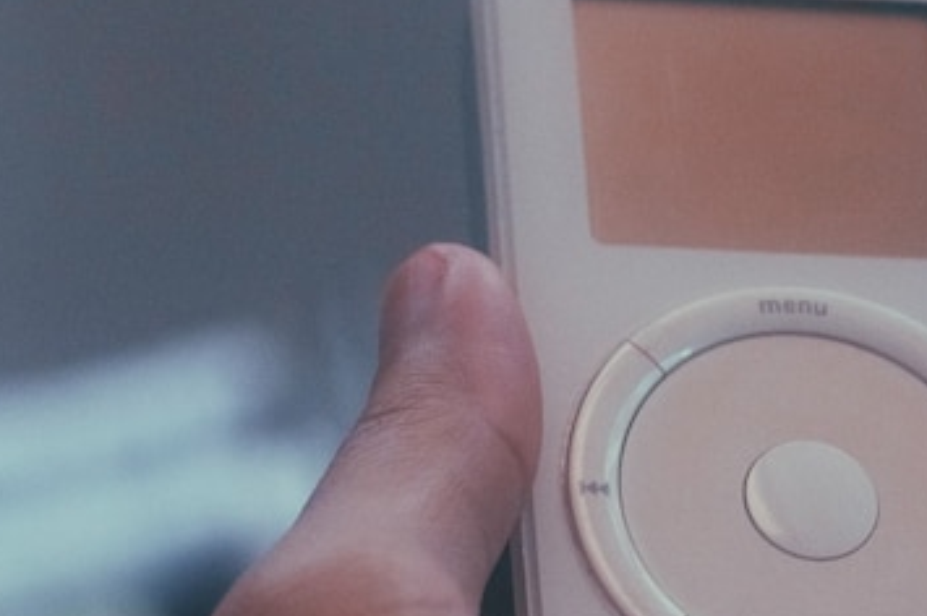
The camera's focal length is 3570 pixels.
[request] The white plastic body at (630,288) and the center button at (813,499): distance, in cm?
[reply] 3 centimeters
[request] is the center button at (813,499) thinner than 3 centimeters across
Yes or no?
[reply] yes
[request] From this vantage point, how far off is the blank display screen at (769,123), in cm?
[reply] 41 centimeters
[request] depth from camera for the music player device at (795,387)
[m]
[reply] 0.39 meters
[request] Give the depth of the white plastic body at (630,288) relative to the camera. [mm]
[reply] 396 millimeters
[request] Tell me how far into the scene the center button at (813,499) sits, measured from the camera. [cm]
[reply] 39 centimeters
